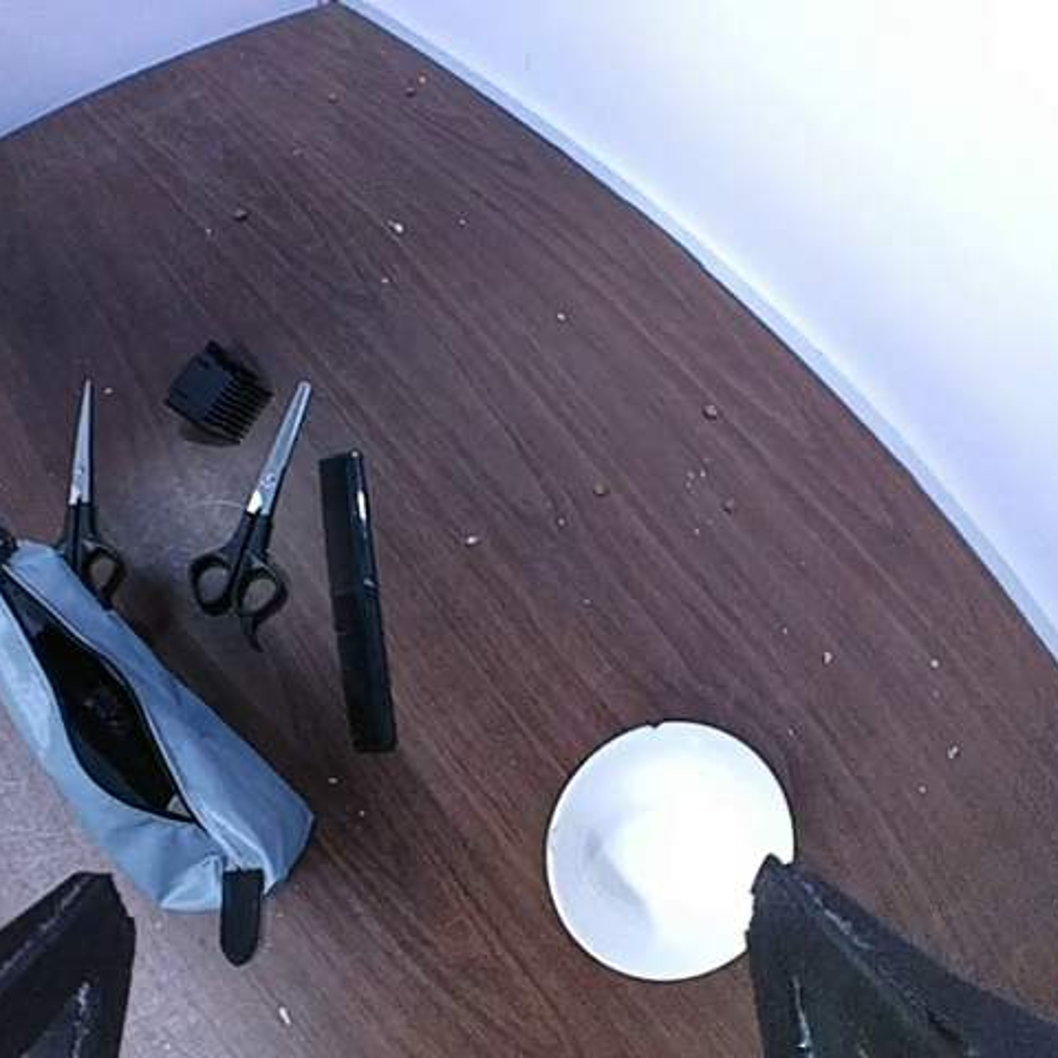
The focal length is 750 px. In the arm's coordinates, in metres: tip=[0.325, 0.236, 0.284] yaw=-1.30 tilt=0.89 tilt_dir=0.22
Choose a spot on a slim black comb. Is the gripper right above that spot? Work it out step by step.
Slim black comb: pixel (355, 598)
Going straight down, the gripper lands at: (406, 892)
Offset right in the image ≈ -0.027 m
Offset up in the image ≈ 0.154 m
Image right, in the arm's axes = (cos(yaw), sin(yaw)) = (cos(-1.30), sin(-1.30)) = (0.267, -0.964)
Image up, in the arm's axes = (-sin(yaw), cos(yaw)) = (0.964, 0.267)
Move = offset right × image right + offset up × image up = -0.027 × (0.267, -0.964) + 0.154 × (0.964, 0.267) = (0.141, 0.067) m
New position = tip + move = (0.325, 0.236) + (0.141, 0.067) = (0.466, 0.303) m
Distance to move = √(0.141² + 0.067²) = 0.156 m
Lined up (within 0.02 m)? 0.156 ≥ 0.02, so no
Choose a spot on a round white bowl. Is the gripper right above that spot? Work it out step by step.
Round white bowl: pixel (671, 847)
Going straight down, the gripper lands at: (406, 892)
Offset right in the image ≈ 0.133 m
Offset up in the image ≈ 0.015 m
Image right, in the arm's axes = (cos(yaw), sin(yaw)) = (cos(-1.30), sin(-1.30)) = (0.267, -0.964)
Image up, in the arm's axes = (-sin(yaw), cos(yaw)) = (0.964, 0.267)
Move = offset right × image right + offset up × image up = 0.133 × (0.267, -0.964) + 0.015 × (0.964, 0.267) = (0.050, -0.124) m
New position = tip + move = (0.325, 0.236) + (0.050, -0.124) = (0.375, 0.112) m
Distance to move = √(0.050² + (-0.124)²) = 0.134 m
Lined up (within 0.02 m)? 0.134 ≥ 0.02, so no
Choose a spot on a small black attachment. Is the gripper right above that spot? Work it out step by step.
Small black attachment: pixel (221, 391)
Going straight down, the gripper lands at: (406, 892)
Offset right in the image ≈ -0.113 m
Offset up in the image ≈ 0.282 m
Image right, in the arm's axes = (cos(yaw), sin(yaw)) = (cos(-1.30), sin(-1.30)) = (0.267, -0.964)
Image up, in the arm's axes = (-sin(yaw), cos(yaw)) = (0.964, 0.267)
Move = offset right × image right + offset up × image up = -0.113 × (0.267, -0.964) + 0.282 × (0.964, 0.267) = (0.242, 0.184) m
New position = tip + move = (0.325, 0.236) + (0.242, 0.184) = (0.567, 0.420) m
Distance to move = √(0.242² + 0.184²) = 0.304 m
Lined up (within 0.02 m)? 0.304 ≥ 0.02, so no
